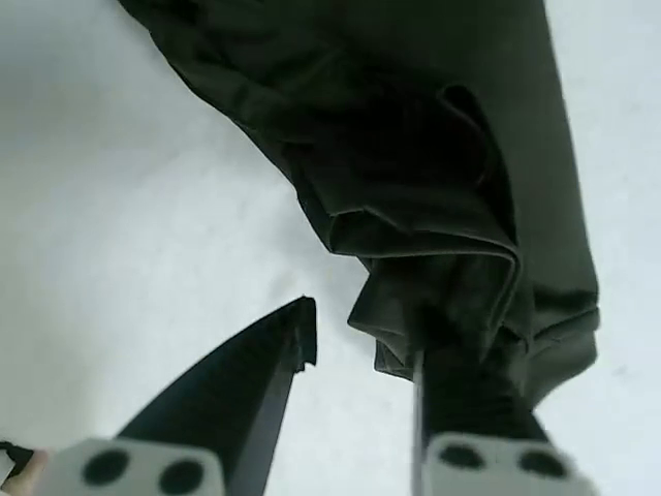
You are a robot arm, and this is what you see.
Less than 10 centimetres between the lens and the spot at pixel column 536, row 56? No.
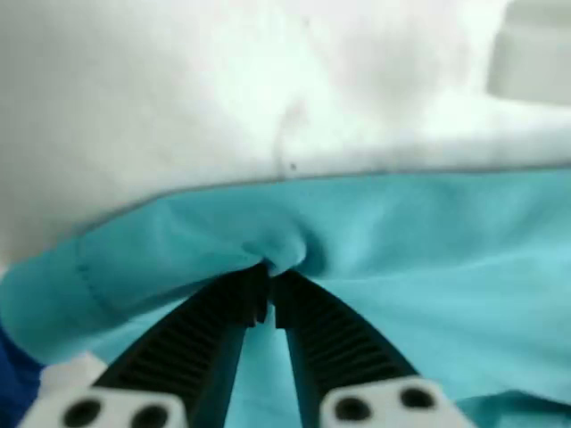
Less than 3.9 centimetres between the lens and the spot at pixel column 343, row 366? No.
